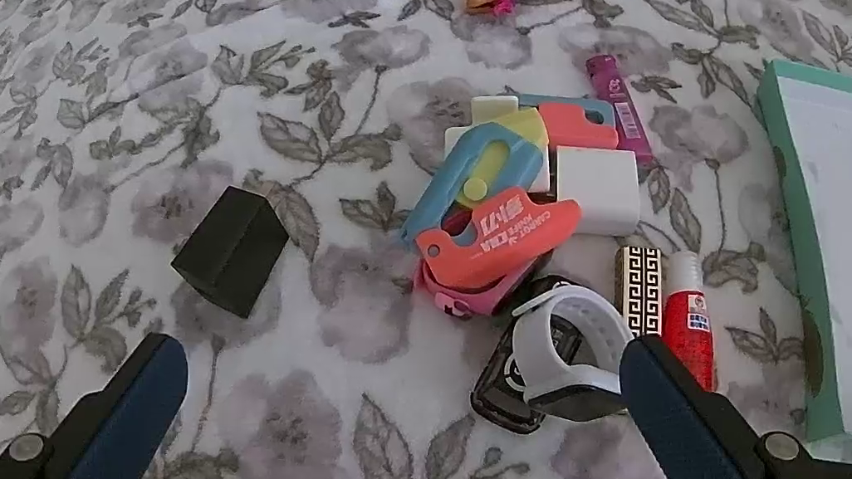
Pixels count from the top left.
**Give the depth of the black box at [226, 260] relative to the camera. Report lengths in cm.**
22.4 centimetres

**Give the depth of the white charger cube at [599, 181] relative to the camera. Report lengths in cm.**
23.7 centimetres

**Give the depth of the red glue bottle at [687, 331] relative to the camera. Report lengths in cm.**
19.7 centimetres

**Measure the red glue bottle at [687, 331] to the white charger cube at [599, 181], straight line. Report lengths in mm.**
84 millimetres

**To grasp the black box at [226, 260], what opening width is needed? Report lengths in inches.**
1.7 inches

